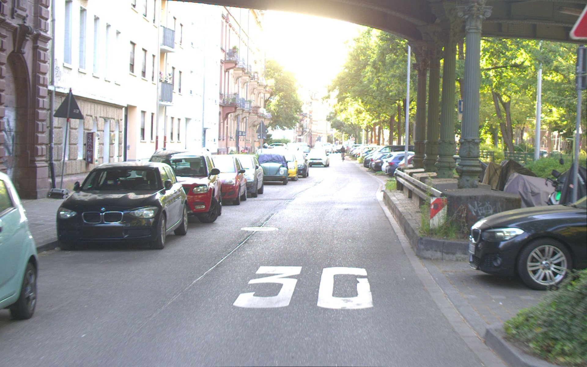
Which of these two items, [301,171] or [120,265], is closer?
[120,265]

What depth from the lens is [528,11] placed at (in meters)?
28.0

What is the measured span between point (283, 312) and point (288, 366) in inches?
111

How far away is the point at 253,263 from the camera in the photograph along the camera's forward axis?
50.9 ft

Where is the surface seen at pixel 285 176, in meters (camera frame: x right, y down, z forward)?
(-0.27, -0.16, 46.84)

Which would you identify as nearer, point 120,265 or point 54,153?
point 120,265

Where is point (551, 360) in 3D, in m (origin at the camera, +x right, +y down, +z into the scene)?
(1.85, 1.27, 7.44)

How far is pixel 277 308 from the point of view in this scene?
36.6 ft

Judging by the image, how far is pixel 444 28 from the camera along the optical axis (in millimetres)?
26105

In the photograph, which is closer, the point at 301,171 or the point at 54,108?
the point at 54,108

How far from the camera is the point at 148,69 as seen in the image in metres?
45.3

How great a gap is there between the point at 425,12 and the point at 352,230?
23.6 ft

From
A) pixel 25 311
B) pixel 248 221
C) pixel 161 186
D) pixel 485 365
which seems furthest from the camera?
pixel 248 221

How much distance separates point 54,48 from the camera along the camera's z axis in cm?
2791

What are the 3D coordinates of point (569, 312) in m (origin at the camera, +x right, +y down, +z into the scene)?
(2.03, 0.97, 7.66)

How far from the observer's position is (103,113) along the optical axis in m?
35.4

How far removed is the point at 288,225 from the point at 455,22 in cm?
560

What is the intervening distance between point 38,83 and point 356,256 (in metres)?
13.7

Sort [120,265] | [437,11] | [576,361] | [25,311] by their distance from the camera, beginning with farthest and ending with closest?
[437,11] → [120,265] → [25,311] → [576,361]

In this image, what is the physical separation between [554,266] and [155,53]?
37.2 m

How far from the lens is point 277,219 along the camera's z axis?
24794mm

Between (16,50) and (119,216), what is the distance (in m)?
9.74

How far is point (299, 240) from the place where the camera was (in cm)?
1943
